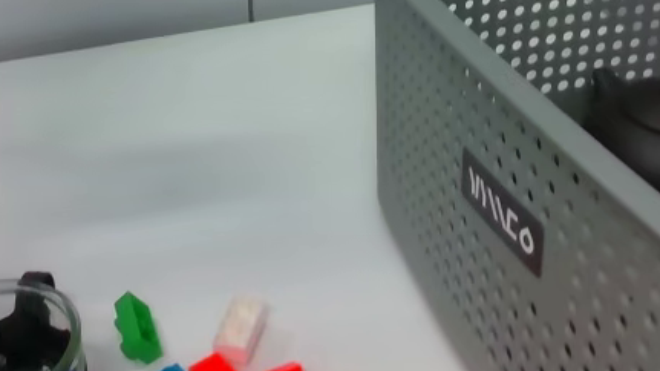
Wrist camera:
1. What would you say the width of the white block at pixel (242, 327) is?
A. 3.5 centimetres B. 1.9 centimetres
B.
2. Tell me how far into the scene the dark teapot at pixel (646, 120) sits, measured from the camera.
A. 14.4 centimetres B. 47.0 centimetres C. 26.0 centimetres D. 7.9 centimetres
B.
